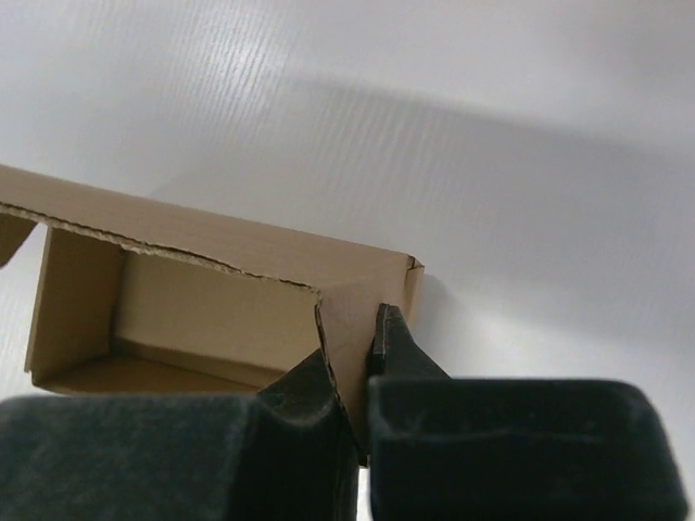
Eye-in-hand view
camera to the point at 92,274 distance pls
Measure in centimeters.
Close to 27.6 centimeters.
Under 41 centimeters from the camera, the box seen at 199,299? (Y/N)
Y.
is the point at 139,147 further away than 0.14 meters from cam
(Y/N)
Y.
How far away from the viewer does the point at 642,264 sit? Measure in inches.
About 9.7 inches from the camera.
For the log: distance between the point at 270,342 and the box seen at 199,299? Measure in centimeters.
~5.0 centimeters
